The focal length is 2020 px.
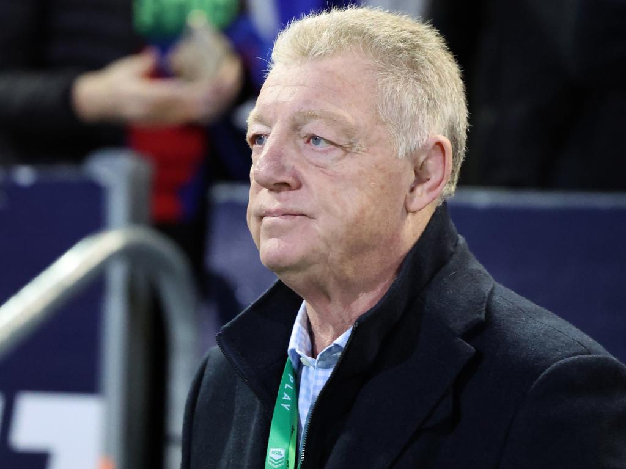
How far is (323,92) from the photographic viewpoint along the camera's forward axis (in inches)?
126

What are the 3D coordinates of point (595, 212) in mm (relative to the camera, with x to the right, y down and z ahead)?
(865, -66, 6172)

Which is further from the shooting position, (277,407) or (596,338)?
(596,338)

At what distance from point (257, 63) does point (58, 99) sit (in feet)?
2.43

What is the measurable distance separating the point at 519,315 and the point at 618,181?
133 inches

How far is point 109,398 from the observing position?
668 cm

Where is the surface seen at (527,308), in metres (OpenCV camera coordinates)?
(0.36, 0.12, 3.34)

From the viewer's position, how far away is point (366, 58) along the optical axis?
324cm

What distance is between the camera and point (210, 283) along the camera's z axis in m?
6.96

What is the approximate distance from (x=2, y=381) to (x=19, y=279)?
1.41 ft

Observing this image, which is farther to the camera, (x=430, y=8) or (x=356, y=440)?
(x=430, y=8)

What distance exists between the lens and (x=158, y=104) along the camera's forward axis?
700 centimetres

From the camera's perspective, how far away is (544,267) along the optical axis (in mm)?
6289

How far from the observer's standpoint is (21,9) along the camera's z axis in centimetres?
737

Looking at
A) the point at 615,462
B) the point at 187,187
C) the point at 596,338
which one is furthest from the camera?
the point at 187,187

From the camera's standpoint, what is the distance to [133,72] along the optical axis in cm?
707

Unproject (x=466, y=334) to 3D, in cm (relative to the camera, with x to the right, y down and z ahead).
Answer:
(25, 16, 325)

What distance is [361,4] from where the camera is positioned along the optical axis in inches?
277

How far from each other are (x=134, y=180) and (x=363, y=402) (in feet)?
11.9

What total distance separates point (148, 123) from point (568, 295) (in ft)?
5.71

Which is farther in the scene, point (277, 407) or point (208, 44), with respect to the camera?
point (208, 44)

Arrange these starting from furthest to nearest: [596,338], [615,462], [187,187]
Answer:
[187,187]
[596,338]
[615,462]

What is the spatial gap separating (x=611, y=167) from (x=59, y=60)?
2230mm
